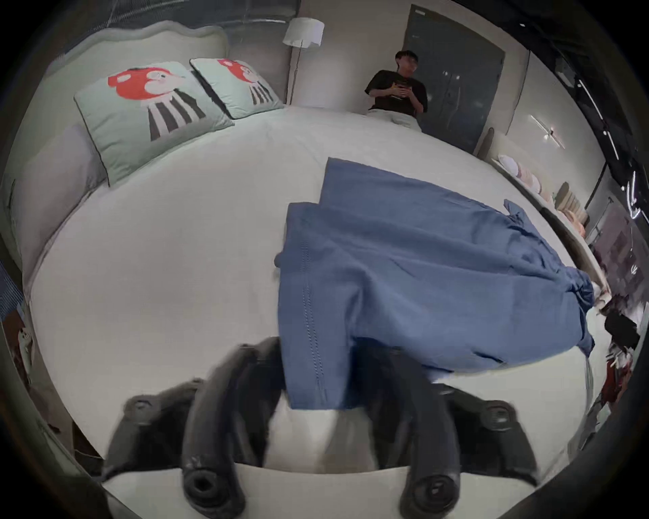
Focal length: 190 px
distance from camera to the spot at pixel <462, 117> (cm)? about 173.6 centimetres
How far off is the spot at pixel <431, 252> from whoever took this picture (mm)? about 201 millimetres
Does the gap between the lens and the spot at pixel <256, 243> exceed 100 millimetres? yes
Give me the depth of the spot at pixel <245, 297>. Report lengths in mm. about 133 millimetres
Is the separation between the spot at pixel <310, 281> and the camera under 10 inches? yes
